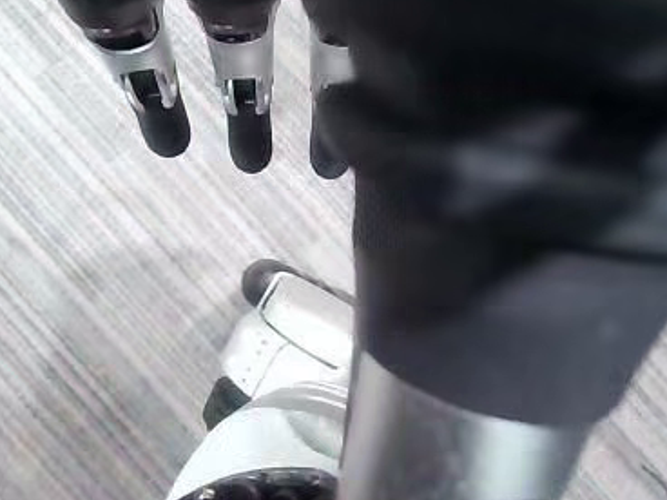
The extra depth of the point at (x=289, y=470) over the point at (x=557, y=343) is 8 centimetres.
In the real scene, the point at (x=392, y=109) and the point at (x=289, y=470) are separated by 12 centimetres, point to point.
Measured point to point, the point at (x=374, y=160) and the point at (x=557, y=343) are 3 centimetres apart.
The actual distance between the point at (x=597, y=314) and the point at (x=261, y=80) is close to 13 centimetres.
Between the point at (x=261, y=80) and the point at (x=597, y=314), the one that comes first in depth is the point at (x=597, y=314).
